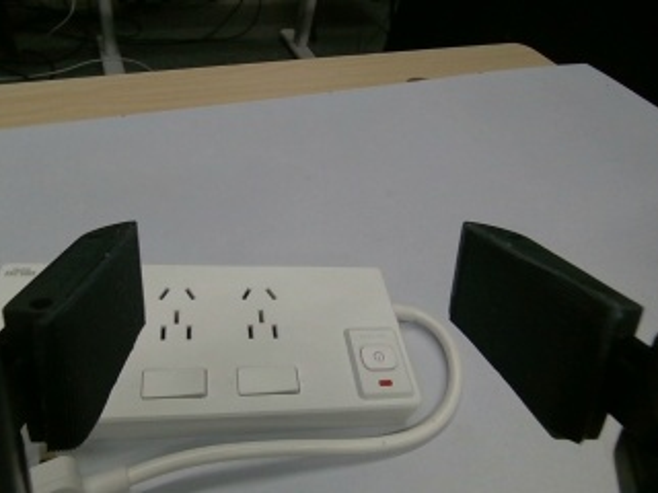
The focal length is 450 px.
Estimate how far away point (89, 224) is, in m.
0.29
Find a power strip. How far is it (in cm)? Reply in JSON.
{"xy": [268, 354], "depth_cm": 22.2}
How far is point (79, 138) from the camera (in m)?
0.34
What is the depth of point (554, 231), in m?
0.35
